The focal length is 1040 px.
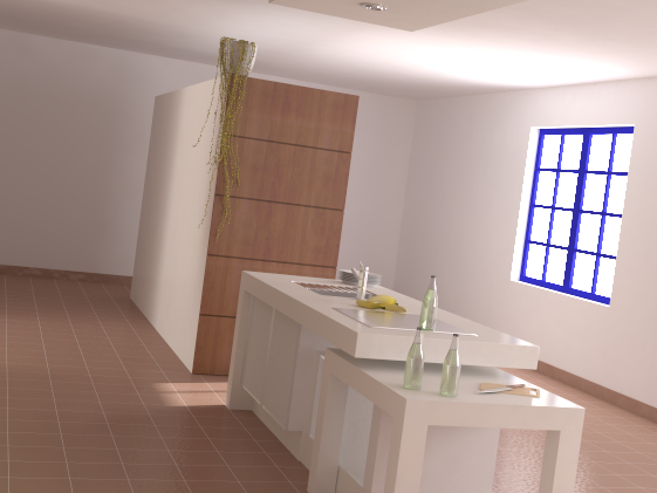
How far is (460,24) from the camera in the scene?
6591 mm

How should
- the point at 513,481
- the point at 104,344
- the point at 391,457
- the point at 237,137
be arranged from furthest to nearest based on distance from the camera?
1. the point at 104,344
2. the point at 237,137
3. the point at 513,481
4. the point at 391,457

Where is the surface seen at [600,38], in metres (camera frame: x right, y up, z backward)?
(1.69, 1.30, -6.34)

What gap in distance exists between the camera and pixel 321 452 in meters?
4.56

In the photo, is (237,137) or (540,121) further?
(540,121)

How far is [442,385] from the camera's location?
382 cm

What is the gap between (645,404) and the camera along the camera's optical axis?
731 centimetres

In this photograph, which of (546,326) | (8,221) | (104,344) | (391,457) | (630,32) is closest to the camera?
(391,457)

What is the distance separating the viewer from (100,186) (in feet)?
37.3

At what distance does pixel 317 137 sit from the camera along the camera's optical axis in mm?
7113

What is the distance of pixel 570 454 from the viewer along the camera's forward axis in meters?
3.90

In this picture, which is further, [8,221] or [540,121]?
[8,221]

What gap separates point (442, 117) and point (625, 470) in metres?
6.44

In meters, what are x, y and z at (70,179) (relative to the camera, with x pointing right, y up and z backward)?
(-2.70, 0.71, -11.28)

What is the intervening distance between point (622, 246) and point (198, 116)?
3.37 m

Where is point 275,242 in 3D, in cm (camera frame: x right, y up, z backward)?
(-35, 2, -710)

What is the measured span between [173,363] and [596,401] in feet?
10.3

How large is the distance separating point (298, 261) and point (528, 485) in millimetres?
2581

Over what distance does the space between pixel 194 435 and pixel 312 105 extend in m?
2.59

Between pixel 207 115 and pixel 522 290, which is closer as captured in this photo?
pixel 207 115

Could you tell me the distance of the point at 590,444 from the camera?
624 cm

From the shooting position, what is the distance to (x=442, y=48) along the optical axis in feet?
25.5

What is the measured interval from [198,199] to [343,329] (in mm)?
3448
